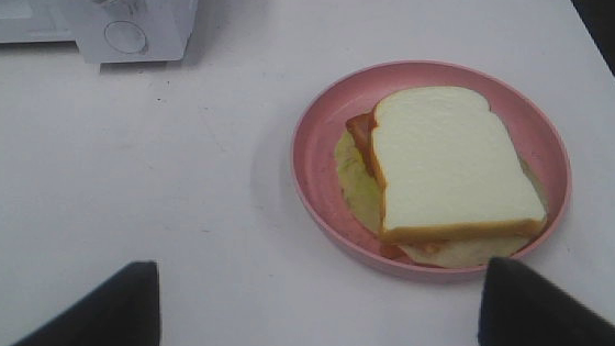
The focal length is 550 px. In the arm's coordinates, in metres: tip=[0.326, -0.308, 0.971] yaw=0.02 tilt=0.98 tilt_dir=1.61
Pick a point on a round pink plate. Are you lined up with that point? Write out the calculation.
Round pink plate: pixel (323, 124)
Where the gripper would land if lowered vertically: below the image
Gap right in the image ≈ 0.004 m
Gap up in the image ≈ 0.248 m
Image right, in the arm's axes = (cos(yaw), sin(yaw)) = (cos(0.02), sin(0.02)) = (1.000, 0.020)
Image up, in the arm's axes = (-sin(yaw), cos(yaw)) = (-0.020, 1.000)
Move = gap right · image right + gap up · image up = 0.004 · (1.000, 0.020) + 0.248 · (-0.020, 1.000) = (-0.001, 0.248) m
Goal = tip + move = (0.326, -0.308) + (-0.001, 0.248) = (0.325, -0.060) m
Distance to move = √((-0.001)² + 0.248²) = 0.248 m
Lined up (within 0.02 m)? 0.248 ≥ 0.02, so no
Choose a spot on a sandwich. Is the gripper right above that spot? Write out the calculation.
Sandwich: pixel (453, 170)
Where the gripper would land if lowered vertically: below the image
Gap right in the image ≈ 0.093 m
Gap up in the image ≈ 0.170 m
Image right, in the arm's axes = (cos(yaw), sin(yaw)) = (cos(0.02), sin(0.02)) = (1.000, 0.020)
Image up, in the arm's axes = (-sin(yaw), cos(yaw)) = (-0.020, 1.000)
Move = gap right · image right + gap up · image up = 0.093 · (1.000, 0.020) + 0.170 · (-0.020, 1.000) = (0.090, 0.172) m
Goal = tip + move = (0.326, -0.308) + (0.090, 0.172) = (0.416, -0.136) m
Distance to move = √(0.090² + 0.172²) = 0.194 m
Lined up (within 0.02 m)? 0.194 ≥ 0.02, so no
